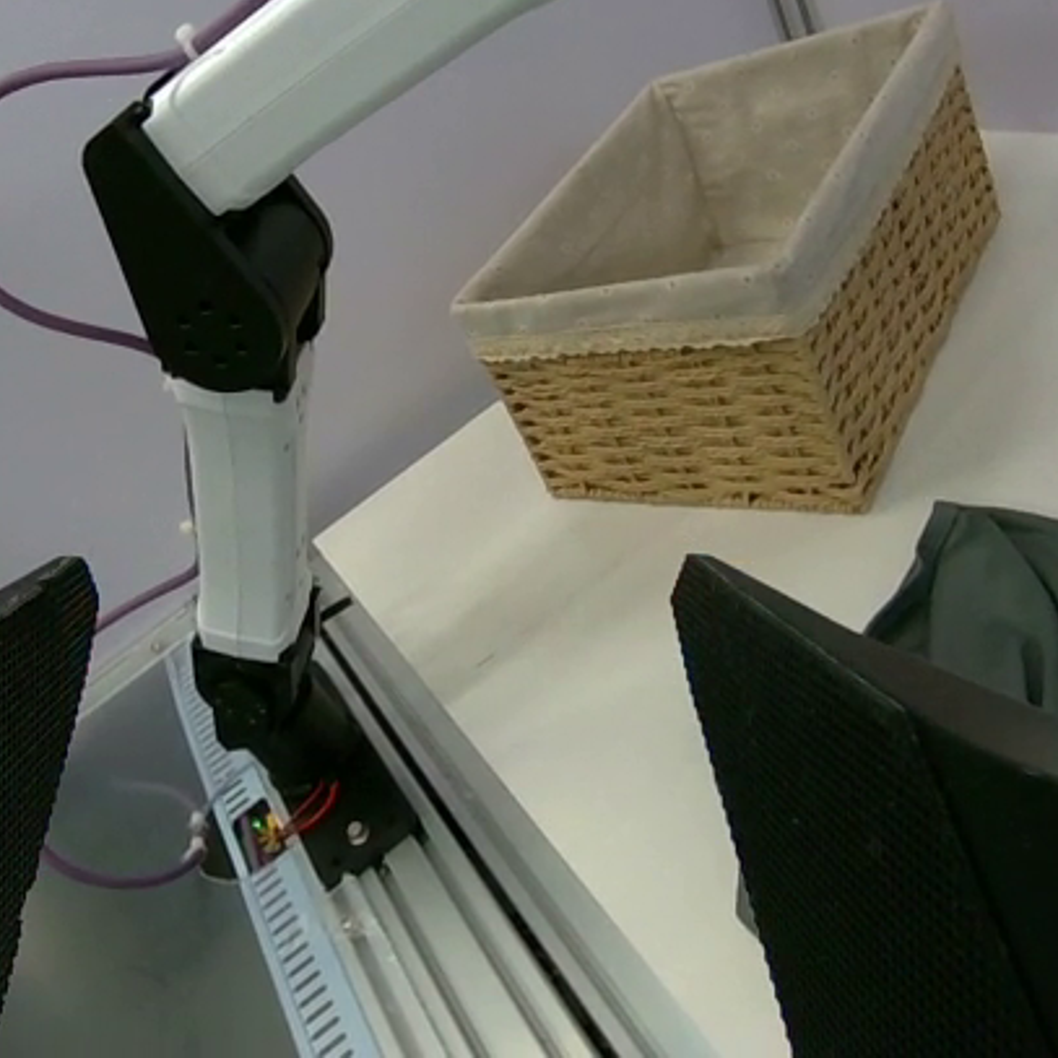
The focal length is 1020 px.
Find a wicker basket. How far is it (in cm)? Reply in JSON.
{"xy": [708, 323], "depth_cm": 59.4}
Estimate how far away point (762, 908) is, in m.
0.116
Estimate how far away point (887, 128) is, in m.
0.641
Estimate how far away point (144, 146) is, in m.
0.392
